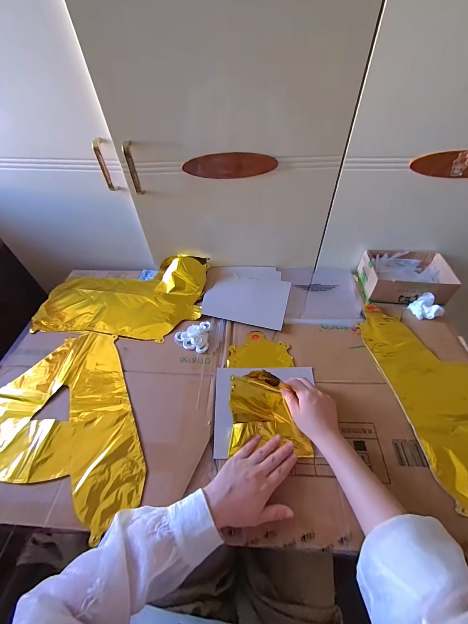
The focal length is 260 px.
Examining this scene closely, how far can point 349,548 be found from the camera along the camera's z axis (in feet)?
1.18

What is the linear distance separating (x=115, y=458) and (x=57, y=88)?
1.34 meters

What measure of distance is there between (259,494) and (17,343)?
633 millimetres

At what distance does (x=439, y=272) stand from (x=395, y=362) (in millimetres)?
290

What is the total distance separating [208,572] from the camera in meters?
0.45

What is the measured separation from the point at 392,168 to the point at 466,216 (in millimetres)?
253

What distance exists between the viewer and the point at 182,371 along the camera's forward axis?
0.54 m

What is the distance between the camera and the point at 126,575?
299 millimetres

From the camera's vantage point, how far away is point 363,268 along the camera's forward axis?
0.67 m

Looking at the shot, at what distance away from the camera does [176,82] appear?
1.703ft

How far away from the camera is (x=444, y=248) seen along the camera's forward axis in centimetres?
68.0

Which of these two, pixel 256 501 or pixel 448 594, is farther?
pixel 256 501

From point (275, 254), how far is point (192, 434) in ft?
1.65

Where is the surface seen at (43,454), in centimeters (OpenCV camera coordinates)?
(-32.3, 24.0, 43.9)

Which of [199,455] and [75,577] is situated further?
[199,455]

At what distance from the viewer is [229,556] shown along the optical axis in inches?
19.53

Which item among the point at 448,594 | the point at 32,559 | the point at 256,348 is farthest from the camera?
the point at 32,559

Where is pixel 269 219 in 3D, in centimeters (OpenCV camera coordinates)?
(9.4, -24.7, 69.1)

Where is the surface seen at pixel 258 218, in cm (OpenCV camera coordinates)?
(6.5, -25.0, 69.3)

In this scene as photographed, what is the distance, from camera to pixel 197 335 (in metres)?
0.57

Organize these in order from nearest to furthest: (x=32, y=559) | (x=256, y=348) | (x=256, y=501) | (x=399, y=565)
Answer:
(x=399, y=565) < (x=256, y=501) < (x=256, y=348) < (x=32, y=559)

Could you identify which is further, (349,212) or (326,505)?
(349,212)

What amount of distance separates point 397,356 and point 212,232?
0.53m
